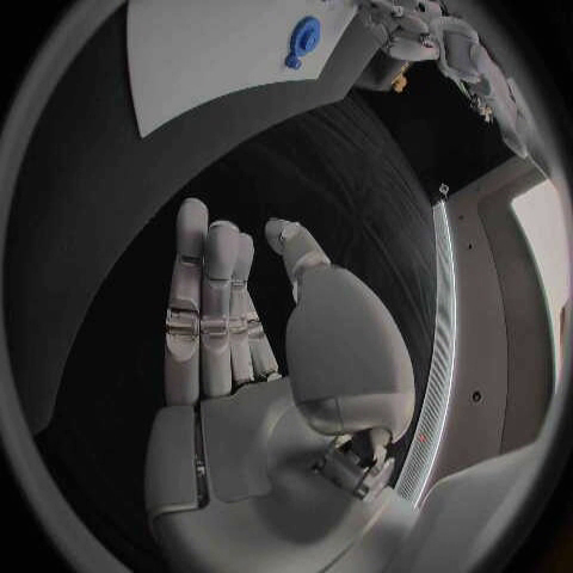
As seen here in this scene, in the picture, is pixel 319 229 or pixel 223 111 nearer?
pixel 223 111

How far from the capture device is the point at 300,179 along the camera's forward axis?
0.879m

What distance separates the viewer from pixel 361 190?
43.37 inches

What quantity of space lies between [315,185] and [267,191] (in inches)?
12.98

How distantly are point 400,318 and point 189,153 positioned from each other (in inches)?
59.38

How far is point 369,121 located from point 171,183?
2.416 m

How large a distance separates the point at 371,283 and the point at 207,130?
110.7 cm

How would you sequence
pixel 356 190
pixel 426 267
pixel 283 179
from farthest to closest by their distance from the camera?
pixel 426 267
pixel 356 190
pixel 283 179

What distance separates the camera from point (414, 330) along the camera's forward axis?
1.210m

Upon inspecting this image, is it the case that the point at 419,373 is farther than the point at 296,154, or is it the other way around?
the point at 419,373

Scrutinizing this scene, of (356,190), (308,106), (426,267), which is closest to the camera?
(308,106)

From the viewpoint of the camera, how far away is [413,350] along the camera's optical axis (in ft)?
3.855

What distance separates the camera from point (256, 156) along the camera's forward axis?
790 mm

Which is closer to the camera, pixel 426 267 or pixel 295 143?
pixel 295 143

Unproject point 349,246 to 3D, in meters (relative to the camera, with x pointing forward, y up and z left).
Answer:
(0.960, 0.202, -0.427)

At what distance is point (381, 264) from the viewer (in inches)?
42.48

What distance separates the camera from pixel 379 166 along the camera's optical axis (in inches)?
51.56

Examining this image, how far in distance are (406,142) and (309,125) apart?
242.0 centimetres

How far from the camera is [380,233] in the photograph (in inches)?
44.29

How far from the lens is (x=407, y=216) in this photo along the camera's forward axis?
4.641 ft

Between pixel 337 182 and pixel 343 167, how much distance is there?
0.573 feet

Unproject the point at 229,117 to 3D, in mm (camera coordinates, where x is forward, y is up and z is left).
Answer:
(185, 205, 79)

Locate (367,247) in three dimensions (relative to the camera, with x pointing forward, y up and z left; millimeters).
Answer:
(1031, 218, -600)
